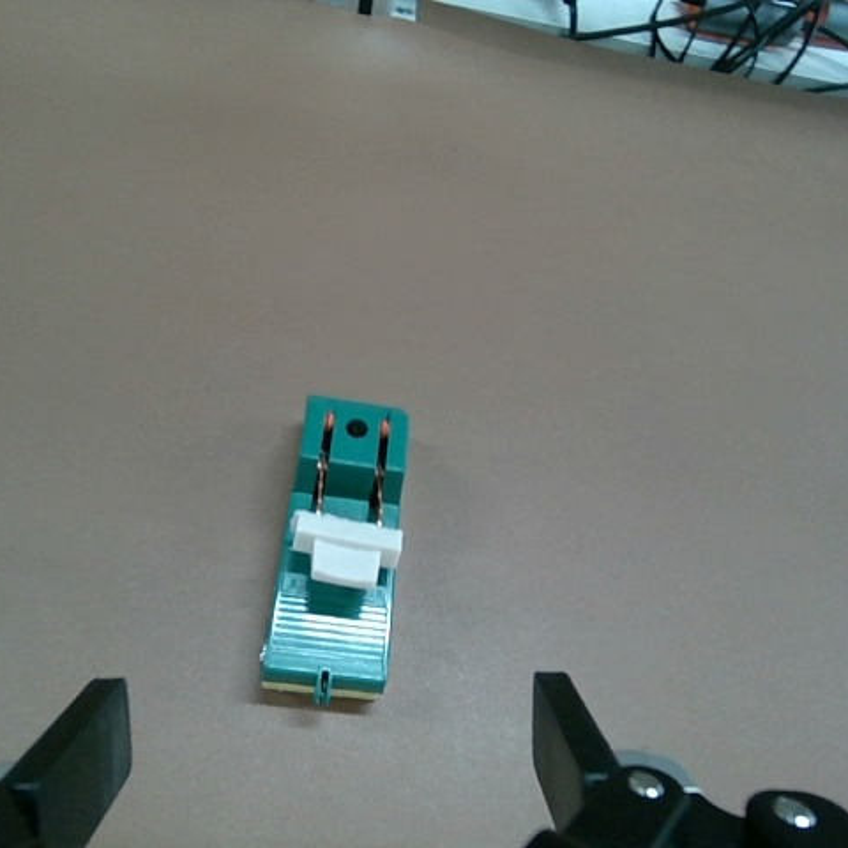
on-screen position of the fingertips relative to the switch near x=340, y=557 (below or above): Below.
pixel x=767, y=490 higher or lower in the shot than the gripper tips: Higher.
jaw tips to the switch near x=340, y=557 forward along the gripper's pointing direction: 2.6 in.
